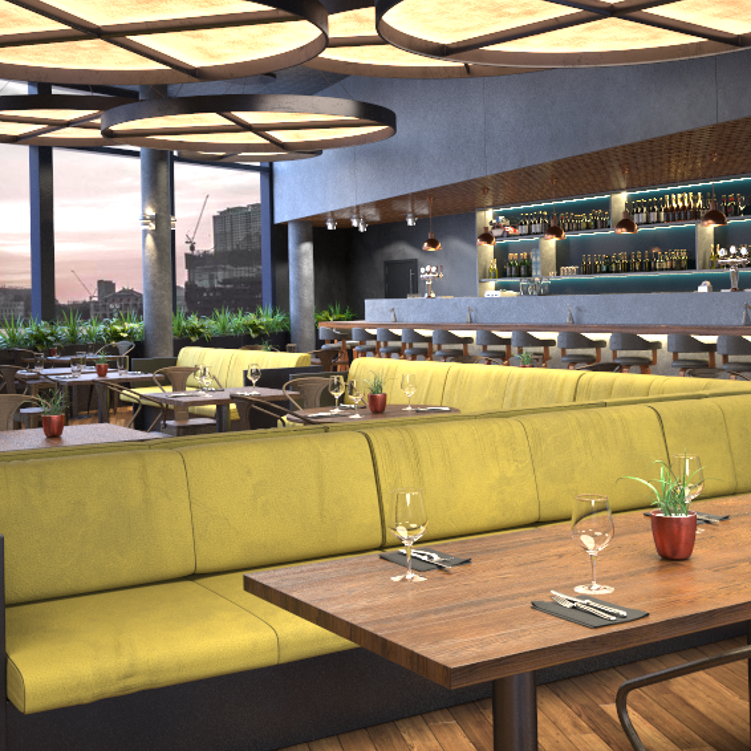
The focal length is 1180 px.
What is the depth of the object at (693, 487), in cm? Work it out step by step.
Endpoints: (681, 453), (695, 516)
Physical size ≈ 17.7 cm
Apparent size = √((695 − 681)² + (516 − 453)²) = 65 px
Distance from the camera = focal length × physical size ÷ apparent size = 1180 × 17.7 ÷ 65 = 321.3 cm
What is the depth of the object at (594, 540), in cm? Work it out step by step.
Endpoints: (592, 494), (592, 594)
Physical size ≈ 22.3 cm
Apparent size = 594 − 494 = 100 px
Distance from the camera = focal length × physical size ÷ apparent size = 1180 × 22.3 ÷ 100 = 263.1 cm
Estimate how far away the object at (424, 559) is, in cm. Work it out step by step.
Endpoints: (380, 558), (471, 561)
Physical size ≈ 22.6 cm
Apparent size = √((471 − 380)² + (561 − 558)²) = 91 px
Distance from the camera = focal length × physical size ÷ apparent size = 1180 × 22.6 ÷ 91 = 293.1 cm
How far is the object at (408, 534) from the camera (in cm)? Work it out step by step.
Endpoints: (410, 488), (409, 581)
Physical size ≈ 21.9 cm
Apparent size = √((410 − 409)² + (581 − 488)²) = 93 px
Distance from the camera = focal length × physical size ÷ apparent size = 1180 × 21.9 ÷ 93 = 277.9 cm
